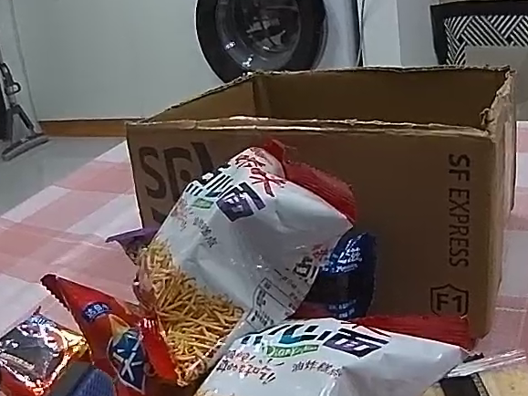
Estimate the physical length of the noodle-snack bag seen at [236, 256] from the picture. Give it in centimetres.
10.0 centimetres
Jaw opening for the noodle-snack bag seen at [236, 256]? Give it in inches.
2.6 inches
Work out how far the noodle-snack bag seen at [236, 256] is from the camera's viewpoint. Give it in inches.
8.4 inches
